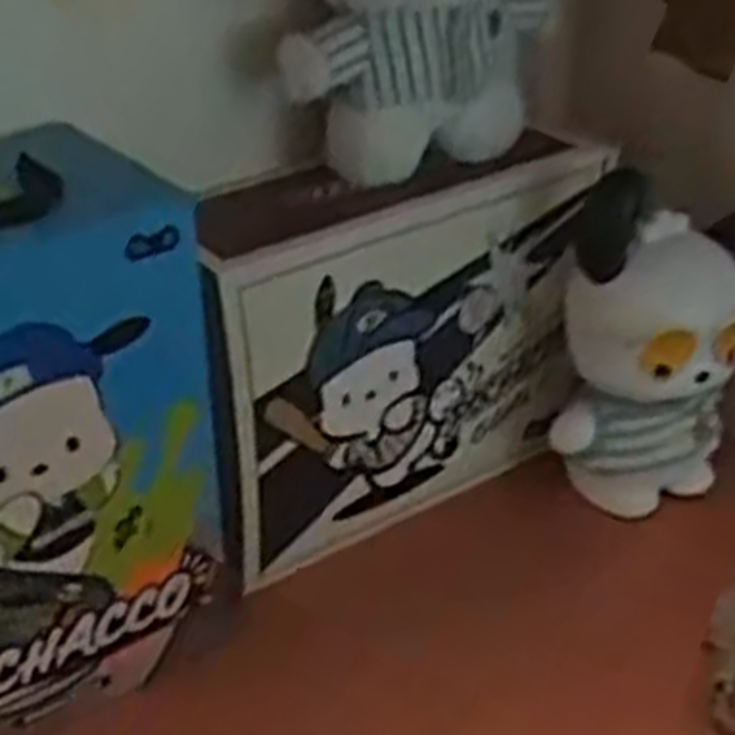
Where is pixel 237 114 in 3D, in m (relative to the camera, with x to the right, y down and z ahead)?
(-0.072, -0.139, 0.698)

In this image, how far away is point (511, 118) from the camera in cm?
69.8

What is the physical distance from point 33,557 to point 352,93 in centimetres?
27.9

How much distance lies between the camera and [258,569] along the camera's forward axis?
66.9 cm

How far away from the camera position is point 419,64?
629mm

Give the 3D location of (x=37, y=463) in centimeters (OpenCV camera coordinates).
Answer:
(-13.8, 4.0, 51.9)

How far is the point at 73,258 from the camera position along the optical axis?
0.497 meters

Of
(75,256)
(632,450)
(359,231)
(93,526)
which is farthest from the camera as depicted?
(632,450)

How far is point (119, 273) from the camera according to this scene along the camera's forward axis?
51.0 centimetres

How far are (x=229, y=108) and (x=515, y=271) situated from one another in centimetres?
18.1

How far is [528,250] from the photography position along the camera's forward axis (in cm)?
68.0

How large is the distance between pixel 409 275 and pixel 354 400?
0.070 metres

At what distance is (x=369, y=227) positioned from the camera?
620 millimetres

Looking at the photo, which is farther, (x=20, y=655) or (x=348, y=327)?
(x=348, y=327)

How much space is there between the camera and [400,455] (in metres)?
0.695

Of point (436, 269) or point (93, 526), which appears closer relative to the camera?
point (93, 526)

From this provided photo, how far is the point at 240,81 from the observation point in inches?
26.88

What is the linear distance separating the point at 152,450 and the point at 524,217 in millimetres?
246

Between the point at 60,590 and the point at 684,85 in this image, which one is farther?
the point at 684,85

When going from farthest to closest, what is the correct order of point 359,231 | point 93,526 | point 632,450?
point 632,450 → point 359,231 → point 93,526

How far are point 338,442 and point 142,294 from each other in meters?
0.166

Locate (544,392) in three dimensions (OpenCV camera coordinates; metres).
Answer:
(0.105, 0.015, 0.757)

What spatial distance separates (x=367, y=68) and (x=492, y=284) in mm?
136
